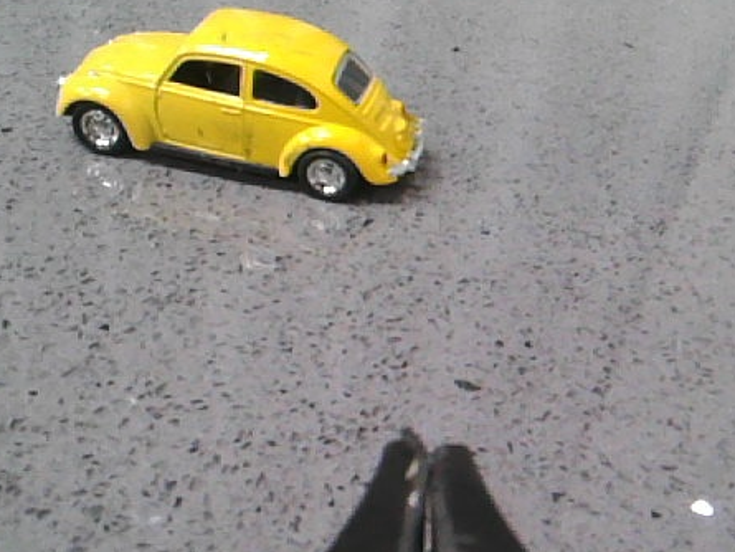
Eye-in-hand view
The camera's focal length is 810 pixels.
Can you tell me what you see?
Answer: I see a yellow toy car on a speckled grey surface, with the dark tips of my gripper at the bottom.
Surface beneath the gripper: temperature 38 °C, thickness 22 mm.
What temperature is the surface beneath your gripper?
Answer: The surface is at 38 °C.
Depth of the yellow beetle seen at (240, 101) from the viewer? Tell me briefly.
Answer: Maybe 23.5 centimetres.
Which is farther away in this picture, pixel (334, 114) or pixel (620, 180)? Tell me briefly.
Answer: Pixel (620, 180) is further away.
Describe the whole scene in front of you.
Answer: A yellow toy car with silver wheels sits side-on in the upper left, on a shiny grey surface covered in dark speckles. The dark tips of my gripper come into view at the bottom, a little right of centre. The rest of the surface is mostly clear, apart from a small bright white spot in the lower right.
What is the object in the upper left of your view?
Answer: A yellow toy car
